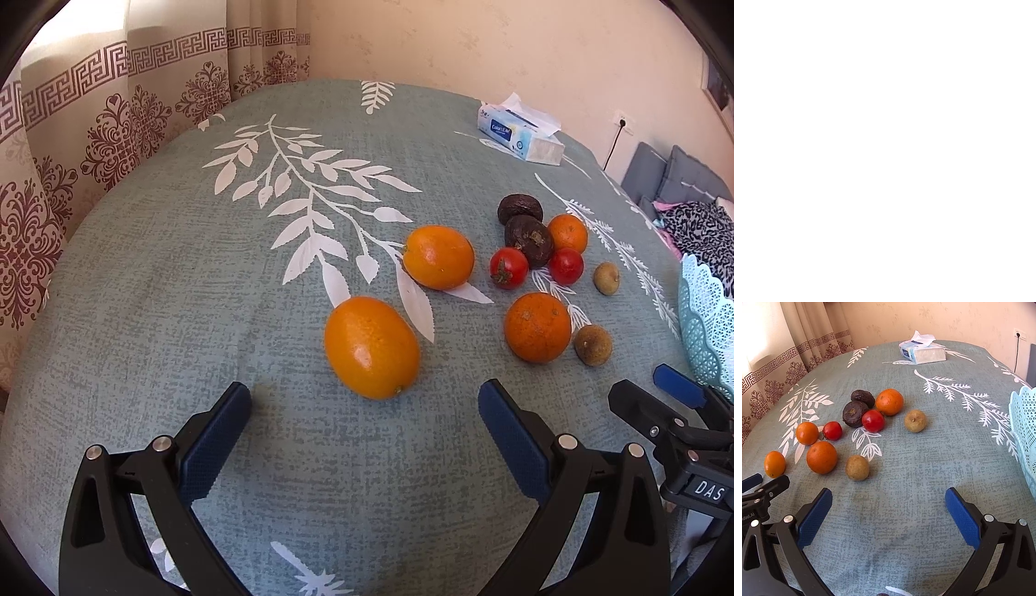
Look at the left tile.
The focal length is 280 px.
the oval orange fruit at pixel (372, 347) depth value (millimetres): 103
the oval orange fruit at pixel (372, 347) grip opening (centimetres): 3.5
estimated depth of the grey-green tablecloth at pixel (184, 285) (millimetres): 147
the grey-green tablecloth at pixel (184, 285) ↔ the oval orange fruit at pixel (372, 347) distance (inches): 4.9
